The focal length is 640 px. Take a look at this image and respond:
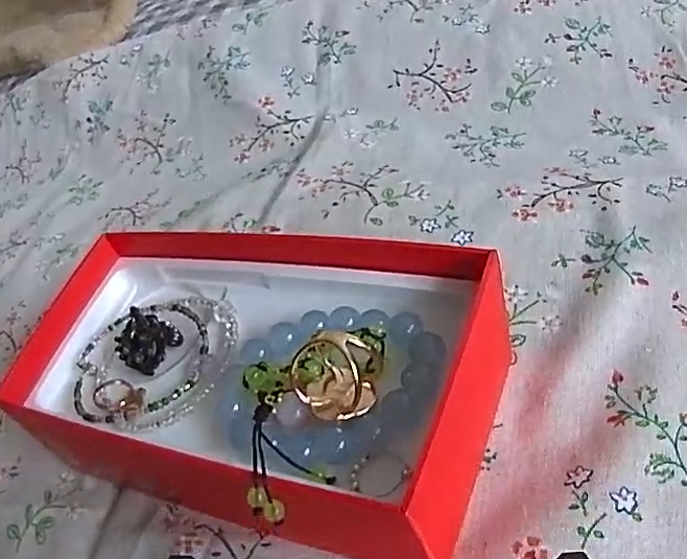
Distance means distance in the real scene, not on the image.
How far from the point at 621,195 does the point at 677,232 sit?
0.113 ft

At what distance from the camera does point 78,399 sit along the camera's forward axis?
0.230m

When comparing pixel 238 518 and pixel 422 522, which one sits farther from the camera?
pixel 238 518

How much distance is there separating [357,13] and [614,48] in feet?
0.583

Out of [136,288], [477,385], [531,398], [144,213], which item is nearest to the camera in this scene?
[477,385]

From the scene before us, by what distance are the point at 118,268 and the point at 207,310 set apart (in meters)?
0.059

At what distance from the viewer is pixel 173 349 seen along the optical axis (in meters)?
0.243

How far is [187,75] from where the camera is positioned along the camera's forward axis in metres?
0.471

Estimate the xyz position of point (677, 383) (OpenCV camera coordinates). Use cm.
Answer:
(11.8, 3.3, 20.5)

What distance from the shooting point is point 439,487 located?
6.53 inches

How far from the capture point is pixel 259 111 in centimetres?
42.9

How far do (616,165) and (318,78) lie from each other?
8.35 inches

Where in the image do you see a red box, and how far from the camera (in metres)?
[273, 492], 0.168 metres

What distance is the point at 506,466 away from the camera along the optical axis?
207 mm

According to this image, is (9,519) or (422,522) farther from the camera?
(9,519)

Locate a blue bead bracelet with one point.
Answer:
[335, 445]

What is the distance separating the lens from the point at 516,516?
0.620ft

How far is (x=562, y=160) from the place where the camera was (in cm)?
32.1

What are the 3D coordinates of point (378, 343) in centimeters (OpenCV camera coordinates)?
(1.1, 2.0, 19.9)
